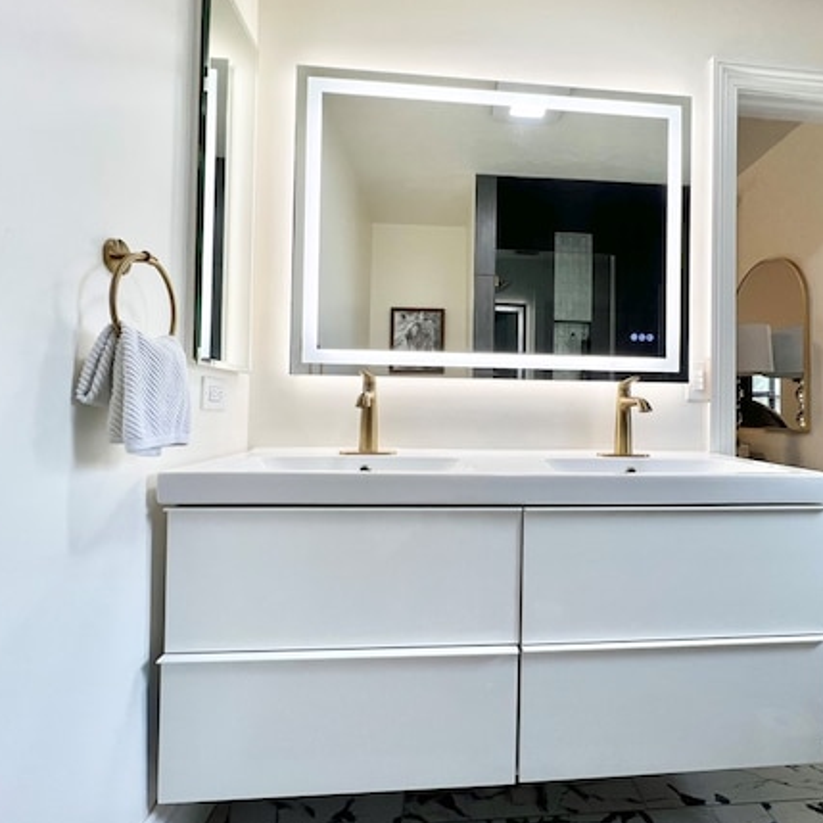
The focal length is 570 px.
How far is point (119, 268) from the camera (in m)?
0.91
